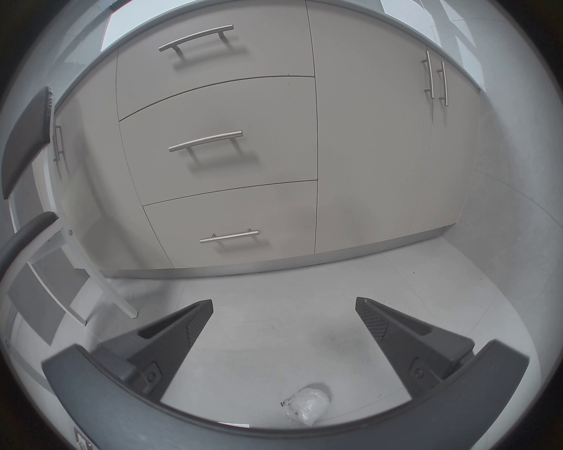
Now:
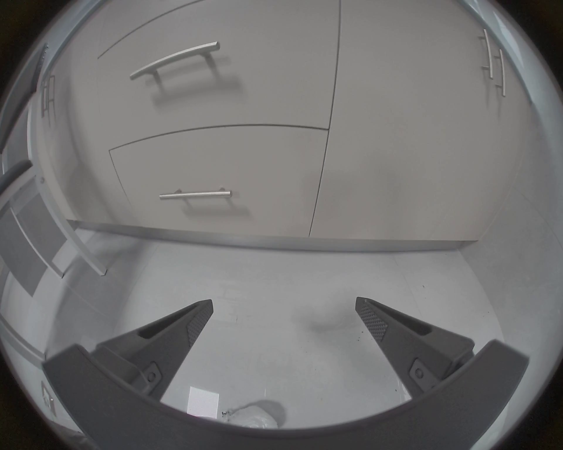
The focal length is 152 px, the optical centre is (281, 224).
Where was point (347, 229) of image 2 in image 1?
[341, 242]
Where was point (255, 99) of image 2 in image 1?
[268, 168]
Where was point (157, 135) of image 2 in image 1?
[193, 195]
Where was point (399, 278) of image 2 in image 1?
[391, 270]
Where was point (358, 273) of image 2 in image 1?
[358, 274]
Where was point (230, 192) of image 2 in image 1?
[257, 232]
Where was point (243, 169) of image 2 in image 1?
[264, 214]
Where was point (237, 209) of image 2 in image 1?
[260, 243]
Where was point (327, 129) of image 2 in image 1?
[316, 179]
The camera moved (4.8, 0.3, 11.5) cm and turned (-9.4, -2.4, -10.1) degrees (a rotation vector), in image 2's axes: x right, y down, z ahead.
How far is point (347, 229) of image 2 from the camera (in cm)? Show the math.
Match in image 1: (341, 242)
Lens distortion: small
With the camera's turn undone = (341, 242) rotated by (9.4, 2.4, 10.1) degrees = (346, 228)
Parallax in x = 346 − 347 = -1 px, too small to triangulate
Estimated depth ≈ 32.3 cm
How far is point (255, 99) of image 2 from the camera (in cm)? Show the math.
Match in image 1: (268, 168)
Lens distortion: too large to triangulate
Estimated depth ≈ 17.3 cm
